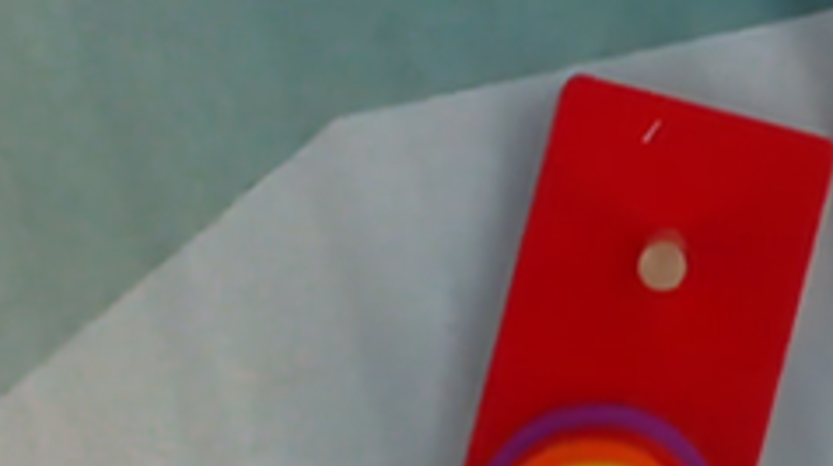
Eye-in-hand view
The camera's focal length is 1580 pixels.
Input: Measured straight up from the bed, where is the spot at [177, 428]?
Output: Measured up from the bed, the spot at [177, 428] is at 0 millimeters.
